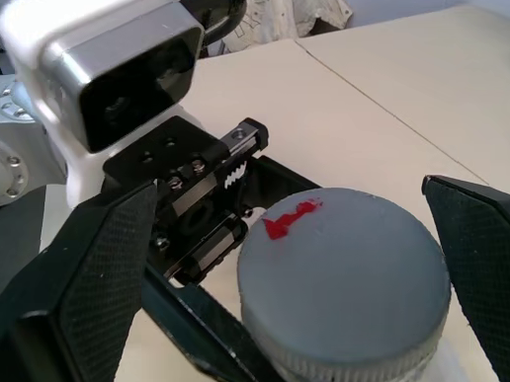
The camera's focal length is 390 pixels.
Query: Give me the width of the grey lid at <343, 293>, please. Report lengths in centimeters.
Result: 4.5 cm or so.
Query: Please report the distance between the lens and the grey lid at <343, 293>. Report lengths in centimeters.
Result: Looks like 8.2 cm.
